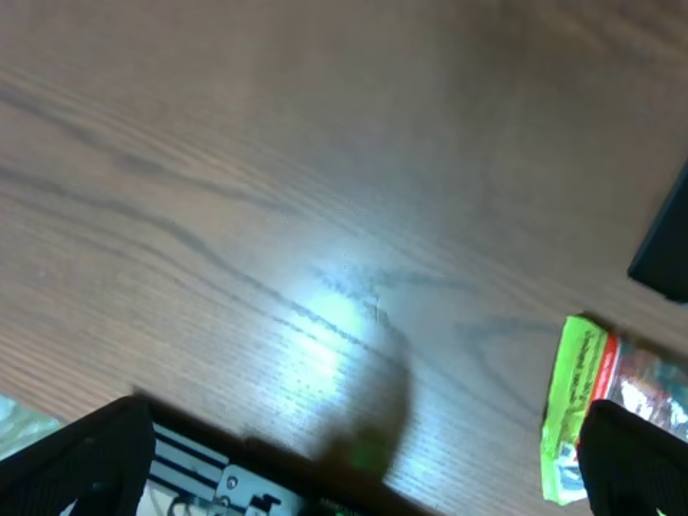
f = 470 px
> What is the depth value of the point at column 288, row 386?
380 millimeters.
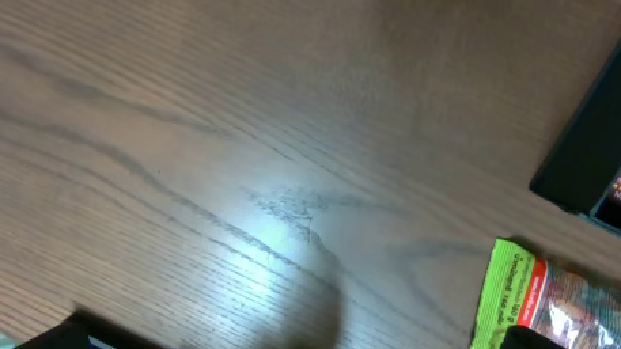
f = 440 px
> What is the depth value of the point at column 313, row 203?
342 millimeters.
